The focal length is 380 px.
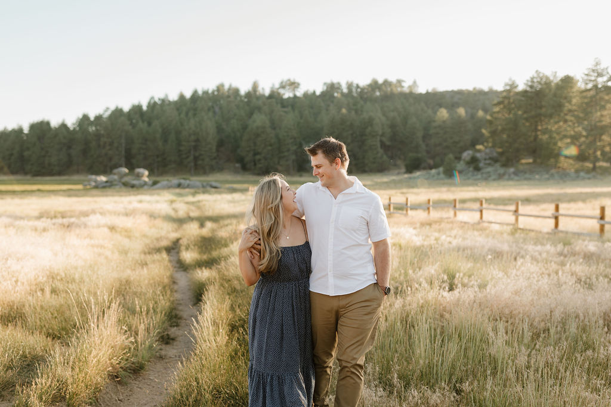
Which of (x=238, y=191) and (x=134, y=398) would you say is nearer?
(x=134, y=398)

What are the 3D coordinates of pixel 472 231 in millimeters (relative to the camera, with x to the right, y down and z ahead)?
(6168, 1037, 13953)

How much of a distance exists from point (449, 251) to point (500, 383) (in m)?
5.99

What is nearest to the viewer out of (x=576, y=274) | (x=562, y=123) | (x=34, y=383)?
(x=34, y=383)

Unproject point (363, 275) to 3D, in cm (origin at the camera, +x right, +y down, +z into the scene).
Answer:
(44, 54, 283)

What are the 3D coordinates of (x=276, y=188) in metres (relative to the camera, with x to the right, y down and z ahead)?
(-0.21, -0.11, 2.77)

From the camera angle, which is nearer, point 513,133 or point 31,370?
point 31,370

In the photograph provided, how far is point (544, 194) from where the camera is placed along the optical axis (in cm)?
3244

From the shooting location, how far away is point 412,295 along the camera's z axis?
5.37m

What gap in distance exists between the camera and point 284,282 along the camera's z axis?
290 centimetres

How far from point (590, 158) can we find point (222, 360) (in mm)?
69069

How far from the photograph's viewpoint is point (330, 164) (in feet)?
9.26

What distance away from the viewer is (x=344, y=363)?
2777 mm

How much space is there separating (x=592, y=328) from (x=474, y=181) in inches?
2309

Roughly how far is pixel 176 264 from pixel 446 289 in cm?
750

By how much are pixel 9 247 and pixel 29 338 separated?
5.13 metres

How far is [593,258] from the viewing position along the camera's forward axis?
8578 millimetres

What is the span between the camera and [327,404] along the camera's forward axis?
3.25 meters

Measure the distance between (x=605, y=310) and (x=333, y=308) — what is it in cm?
424

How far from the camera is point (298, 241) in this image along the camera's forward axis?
2.98m

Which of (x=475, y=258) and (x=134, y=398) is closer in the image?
(x=134, y=398)

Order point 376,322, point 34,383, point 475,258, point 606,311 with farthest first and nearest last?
point 475,258, point 606,311, point 34,383, point 376,322

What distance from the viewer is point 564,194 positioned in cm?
3212
